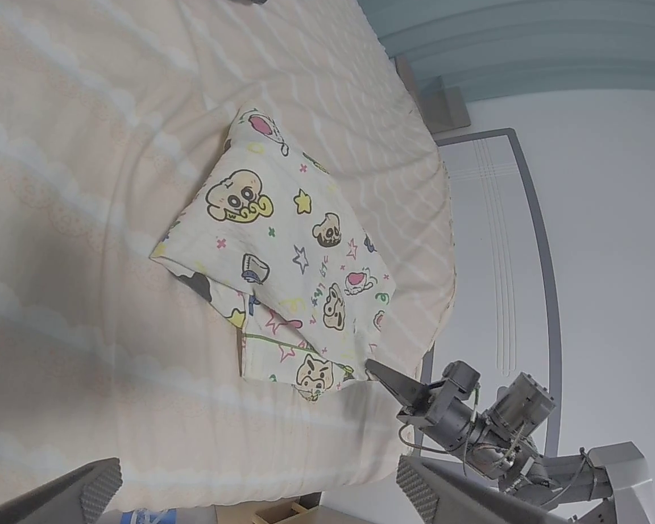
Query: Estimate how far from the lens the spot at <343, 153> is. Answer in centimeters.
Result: 50.1 cm.
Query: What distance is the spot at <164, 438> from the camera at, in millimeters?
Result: 160 mm.
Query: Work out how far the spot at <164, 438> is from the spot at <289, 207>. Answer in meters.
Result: 0.200 m.
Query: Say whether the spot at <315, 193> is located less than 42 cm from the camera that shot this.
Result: Yes.
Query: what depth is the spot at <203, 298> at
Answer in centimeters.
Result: 21.2 cm.
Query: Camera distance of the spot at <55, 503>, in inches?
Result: 1.3 in.
